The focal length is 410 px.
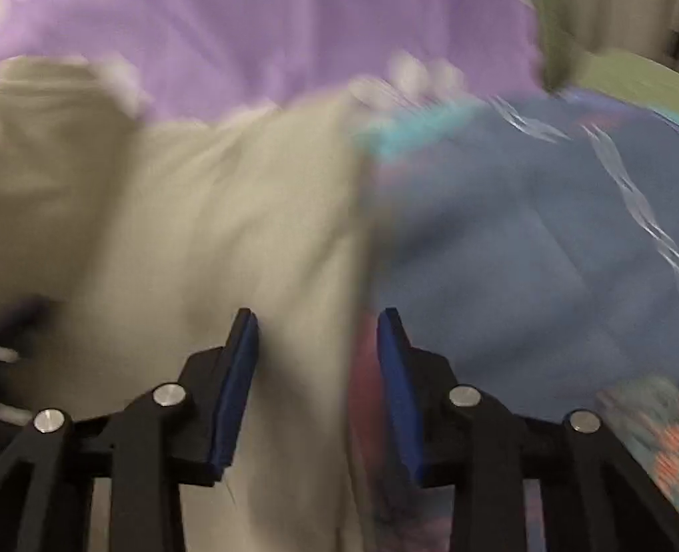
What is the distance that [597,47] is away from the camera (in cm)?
73.5

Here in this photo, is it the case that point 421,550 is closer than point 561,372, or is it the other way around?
point 421,550

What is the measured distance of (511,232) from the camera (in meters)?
0.33

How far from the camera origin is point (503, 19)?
2.081 ft

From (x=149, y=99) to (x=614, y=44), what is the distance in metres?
1.01

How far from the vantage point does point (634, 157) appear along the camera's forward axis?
0.33m

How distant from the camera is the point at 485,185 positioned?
35.5 cm

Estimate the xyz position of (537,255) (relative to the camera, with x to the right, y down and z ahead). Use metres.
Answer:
(0.165, -0.012, 0.313)

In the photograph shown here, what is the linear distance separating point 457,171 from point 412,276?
0.12m

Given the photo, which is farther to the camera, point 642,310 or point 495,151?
point 495,151

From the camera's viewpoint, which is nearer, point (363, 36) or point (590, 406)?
point (590, 406)

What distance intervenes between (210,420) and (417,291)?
0.875 ft

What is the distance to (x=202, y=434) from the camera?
0.07 metres

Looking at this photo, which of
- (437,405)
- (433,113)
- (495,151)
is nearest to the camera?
(437,405)

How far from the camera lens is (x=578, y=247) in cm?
30.7

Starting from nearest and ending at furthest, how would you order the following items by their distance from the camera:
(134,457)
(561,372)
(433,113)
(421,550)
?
(134,457) < (421,550) < (561,372) < (433,113)

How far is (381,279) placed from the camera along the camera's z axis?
1.118ft

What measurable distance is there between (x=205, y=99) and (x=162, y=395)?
2.077 ft

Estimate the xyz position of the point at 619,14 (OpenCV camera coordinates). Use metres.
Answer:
(0.665, -0.560, 0.630)

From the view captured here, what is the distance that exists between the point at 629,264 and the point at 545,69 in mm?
604

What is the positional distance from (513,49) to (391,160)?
488 millimetres

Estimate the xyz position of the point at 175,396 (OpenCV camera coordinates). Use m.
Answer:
(-0.032, 0.025, 0.076)

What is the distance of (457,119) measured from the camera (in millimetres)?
453
